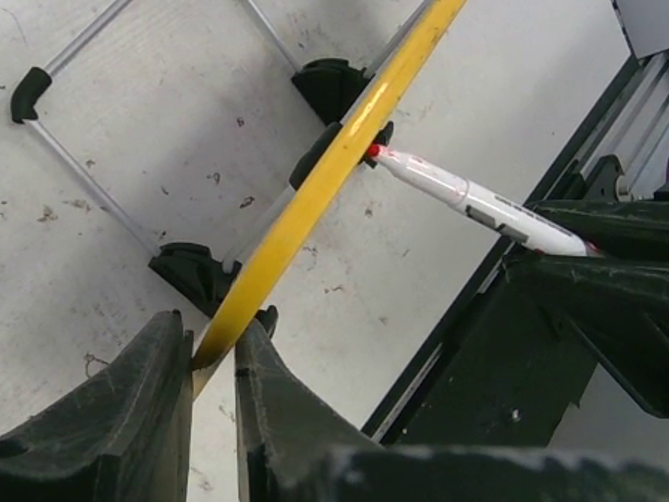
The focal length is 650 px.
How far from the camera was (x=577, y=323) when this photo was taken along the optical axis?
224 mm

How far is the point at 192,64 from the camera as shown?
0.34 metres

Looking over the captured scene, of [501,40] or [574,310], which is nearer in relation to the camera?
[574,310]

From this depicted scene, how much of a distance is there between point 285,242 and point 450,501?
0.08 meters

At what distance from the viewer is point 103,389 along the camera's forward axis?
0.09 metres

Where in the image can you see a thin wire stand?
(118, 91)

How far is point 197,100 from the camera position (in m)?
0.34

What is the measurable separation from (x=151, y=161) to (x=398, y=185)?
18.5 centimetres

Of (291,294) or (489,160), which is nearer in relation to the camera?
(291,294)

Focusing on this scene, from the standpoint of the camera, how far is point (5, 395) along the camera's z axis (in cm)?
25.4

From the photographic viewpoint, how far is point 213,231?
1.105 feet

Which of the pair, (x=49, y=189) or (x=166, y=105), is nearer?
(x=49, y=189)

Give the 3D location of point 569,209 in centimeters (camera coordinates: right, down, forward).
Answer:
(7.3, -1.3, 21.7)

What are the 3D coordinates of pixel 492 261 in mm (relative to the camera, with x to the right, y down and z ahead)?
(117, 8, 514)

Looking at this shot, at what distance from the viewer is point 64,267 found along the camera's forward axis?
0.28 m

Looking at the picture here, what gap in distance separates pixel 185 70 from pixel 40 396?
0.18m

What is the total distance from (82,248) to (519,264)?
18.7cm

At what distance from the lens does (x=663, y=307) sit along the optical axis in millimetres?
201
